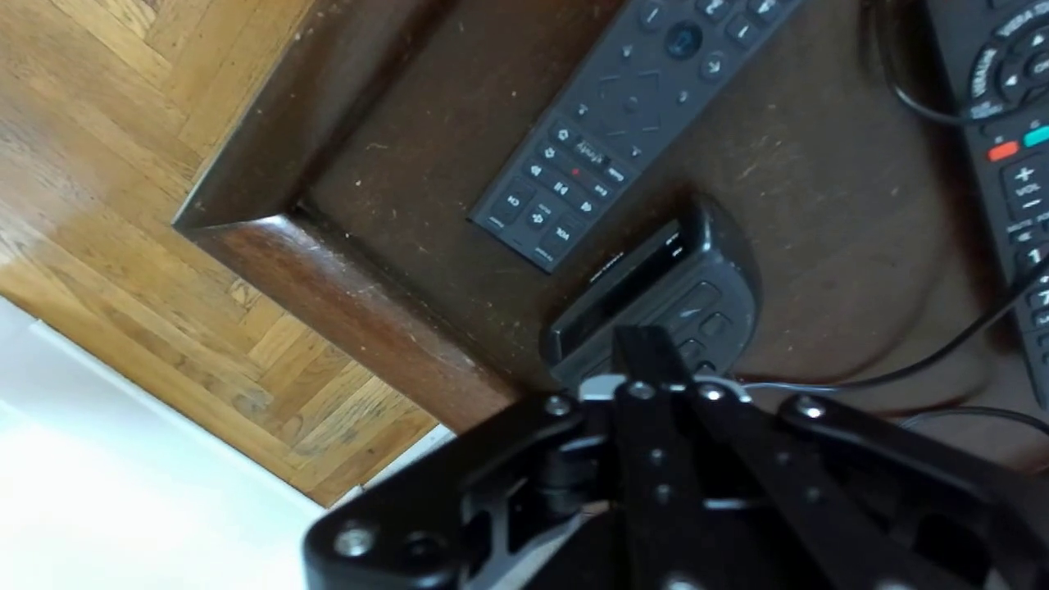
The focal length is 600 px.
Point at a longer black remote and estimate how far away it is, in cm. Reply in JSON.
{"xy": [675, 46], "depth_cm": 20.6}
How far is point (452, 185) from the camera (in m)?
0.265
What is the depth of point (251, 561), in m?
1.289
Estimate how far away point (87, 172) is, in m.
1.067
